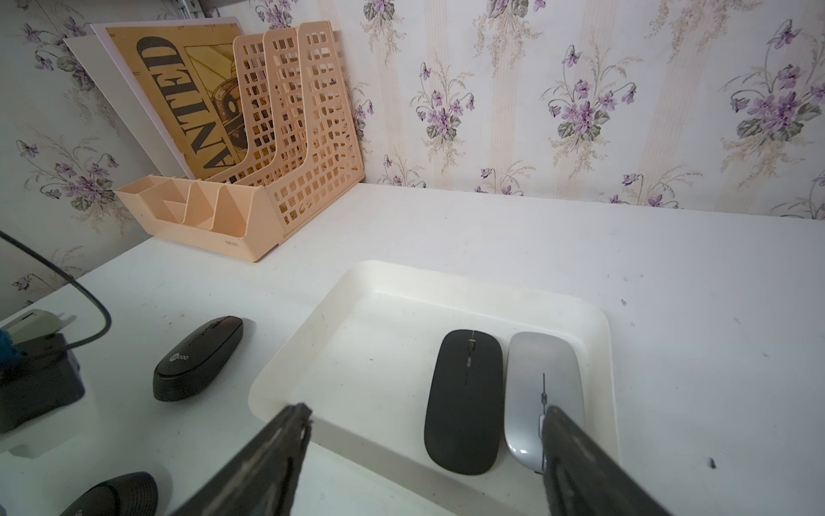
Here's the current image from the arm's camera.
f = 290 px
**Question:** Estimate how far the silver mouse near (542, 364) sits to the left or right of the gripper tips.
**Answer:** 11.0 centimeters to the right

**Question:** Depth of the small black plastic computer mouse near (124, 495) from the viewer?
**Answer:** 20.7 centimeters

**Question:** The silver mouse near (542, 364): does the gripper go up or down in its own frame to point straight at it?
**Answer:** down

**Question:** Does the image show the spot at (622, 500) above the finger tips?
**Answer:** no

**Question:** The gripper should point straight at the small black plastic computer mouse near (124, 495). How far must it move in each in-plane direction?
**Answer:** 21.0 centimeters to the left, then 14.8 centimeters down

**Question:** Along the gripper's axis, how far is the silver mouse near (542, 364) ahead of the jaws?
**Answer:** 12.4 centimeters

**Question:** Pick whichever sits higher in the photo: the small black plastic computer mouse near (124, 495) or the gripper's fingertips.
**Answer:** the gripper's fingertips

